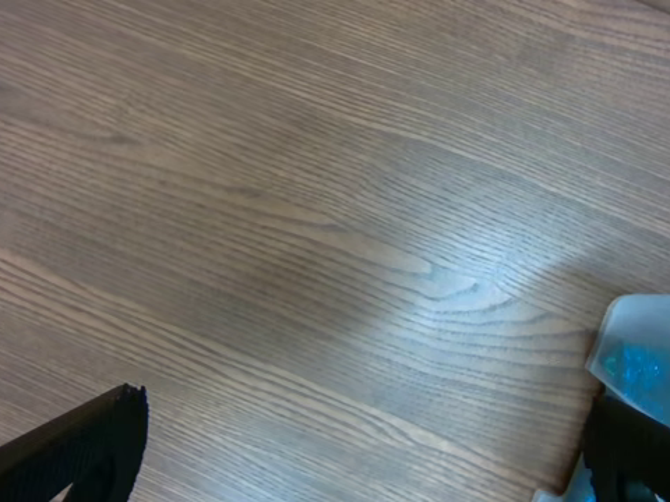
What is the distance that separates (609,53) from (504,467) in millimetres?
337

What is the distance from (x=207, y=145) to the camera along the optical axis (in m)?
0.36

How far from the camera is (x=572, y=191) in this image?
1.126 ft

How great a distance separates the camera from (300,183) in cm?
35.8

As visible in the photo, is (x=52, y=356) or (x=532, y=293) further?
(x=52, y=356)

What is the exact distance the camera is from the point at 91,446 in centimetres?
8.0

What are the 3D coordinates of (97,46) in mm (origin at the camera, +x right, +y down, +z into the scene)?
(-188, -162, 369)

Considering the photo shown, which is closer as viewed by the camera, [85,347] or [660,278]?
[660,278]

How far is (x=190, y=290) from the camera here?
1.196 feet

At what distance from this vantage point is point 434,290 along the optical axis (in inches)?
13.83

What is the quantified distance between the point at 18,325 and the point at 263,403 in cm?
20.4

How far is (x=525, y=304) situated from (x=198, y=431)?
27.7 centimetres

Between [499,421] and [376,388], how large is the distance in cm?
10.1

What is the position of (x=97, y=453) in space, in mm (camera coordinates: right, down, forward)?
(-42, 36, 82)

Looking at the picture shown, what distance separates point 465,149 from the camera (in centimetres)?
34.9

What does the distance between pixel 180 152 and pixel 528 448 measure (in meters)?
0.36

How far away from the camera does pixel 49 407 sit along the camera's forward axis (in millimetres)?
373

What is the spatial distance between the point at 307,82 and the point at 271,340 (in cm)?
20.5

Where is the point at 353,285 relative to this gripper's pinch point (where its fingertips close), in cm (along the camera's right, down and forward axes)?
(1.0, -0.7, 26.1)

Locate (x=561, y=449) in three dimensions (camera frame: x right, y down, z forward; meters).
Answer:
(0.180, 0.158, 0.345)

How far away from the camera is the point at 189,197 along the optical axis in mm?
364

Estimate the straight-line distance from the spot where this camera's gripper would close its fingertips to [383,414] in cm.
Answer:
27.9

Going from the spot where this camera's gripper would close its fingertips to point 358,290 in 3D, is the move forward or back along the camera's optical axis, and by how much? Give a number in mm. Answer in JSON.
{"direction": "forward", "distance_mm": 261}

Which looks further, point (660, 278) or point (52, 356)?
point (52, 356)

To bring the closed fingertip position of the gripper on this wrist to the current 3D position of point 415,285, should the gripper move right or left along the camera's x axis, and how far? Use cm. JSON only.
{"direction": "right", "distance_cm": 5.8}
